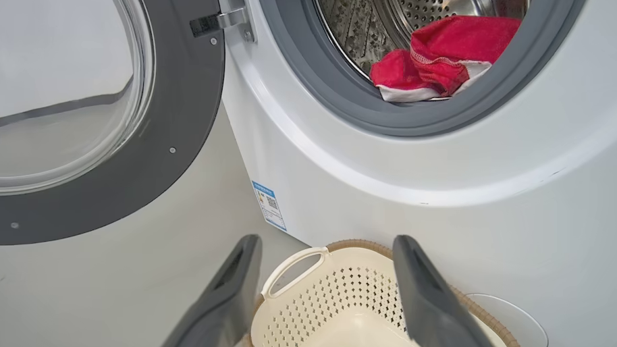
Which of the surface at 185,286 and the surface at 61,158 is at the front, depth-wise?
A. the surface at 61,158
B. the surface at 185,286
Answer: A
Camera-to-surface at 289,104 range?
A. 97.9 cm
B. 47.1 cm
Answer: B
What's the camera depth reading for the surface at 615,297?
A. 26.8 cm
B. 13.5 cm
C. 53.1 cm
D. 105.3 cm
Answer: A
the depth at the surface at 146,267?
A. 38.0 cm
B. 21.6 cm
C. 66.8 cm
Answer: C
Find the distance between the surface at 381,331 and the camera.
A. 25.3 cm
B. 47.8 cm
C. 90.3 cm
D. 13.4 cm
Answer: B
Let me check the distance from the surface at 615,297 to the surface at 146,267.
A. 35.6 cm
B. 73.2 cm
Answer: B
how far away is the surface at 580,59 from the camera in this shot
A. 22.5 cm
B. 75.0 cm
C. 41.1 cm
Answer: A
